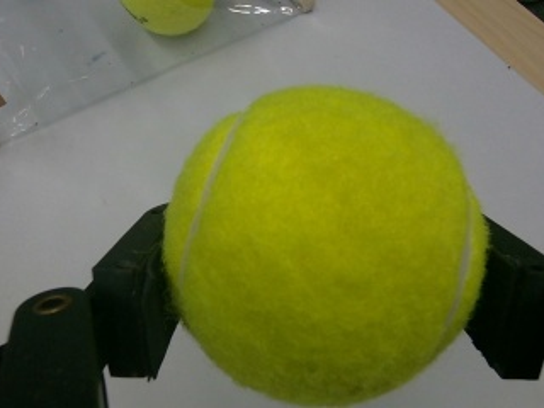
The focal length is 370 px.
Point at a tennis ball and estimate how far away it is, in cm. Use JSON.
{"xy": [325, 233], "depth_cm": 5.9}
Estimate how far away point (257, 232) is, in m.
0.060
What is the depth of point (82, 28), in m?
0.264
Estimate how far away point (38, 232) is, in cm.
20.5
